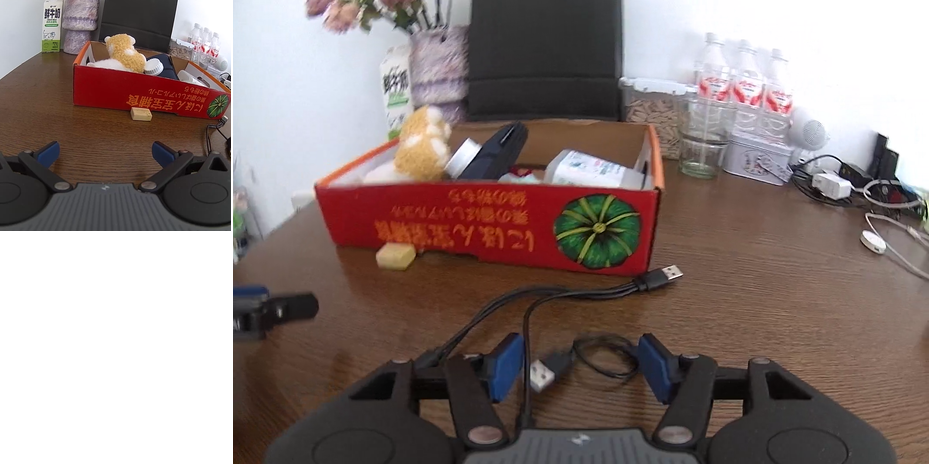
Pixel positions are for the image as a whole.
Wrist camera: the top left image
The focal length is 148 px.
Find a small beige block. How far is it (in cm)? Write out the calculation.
Location: (141, 113)
Edge pixels: (130, 113), (152, 115)
Apparent size = √((152 − 130)² + (115 − 113)²) = 22 px
Real size ≈ 3.5 cm
Depth = focal length × real size / apparent size = 148 × 3.5 / 22 = 23.5 cm
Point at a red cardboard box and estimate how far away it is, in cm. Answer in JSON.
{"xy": [127, 92], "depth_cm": 22.7}
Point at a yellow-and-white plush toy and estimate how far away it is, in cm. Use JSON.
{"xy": [127, 56], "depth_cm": 26.1}
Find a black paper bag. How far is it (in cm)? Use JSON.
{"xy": [138, 11], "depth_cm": 42.5}
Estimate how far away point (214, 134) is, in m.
0.223
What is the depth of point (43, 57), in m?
0.457
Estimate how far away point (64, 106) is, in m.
0.238
